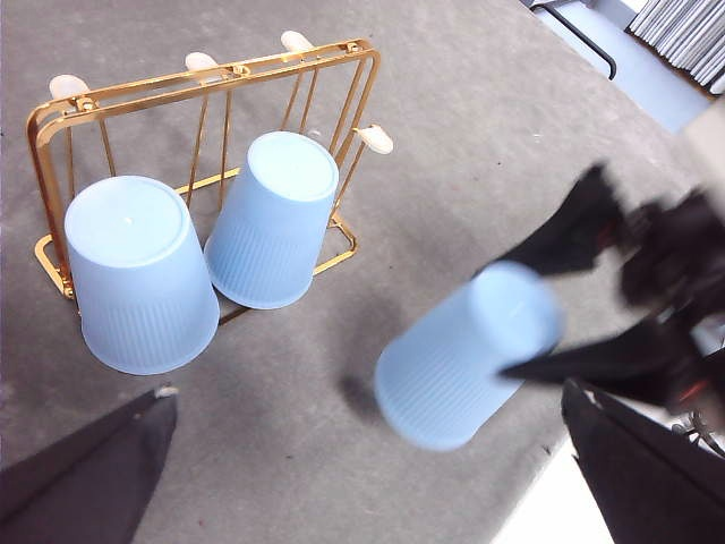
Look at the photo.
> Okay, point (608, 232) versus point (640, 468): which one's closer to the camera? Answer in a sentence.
Of point (608, 232) and point (640, 468), the shallower in depth is point (640, 468).
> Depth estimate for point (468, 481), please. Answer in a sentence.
The distance between the lens and point (468, 481) is 40.1 centimetres.
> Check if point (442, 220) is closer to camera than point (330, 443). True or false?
false
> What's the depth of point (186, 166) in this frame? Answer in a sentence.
From the lens, point (186, 166) is about 47.6 centimetres away.
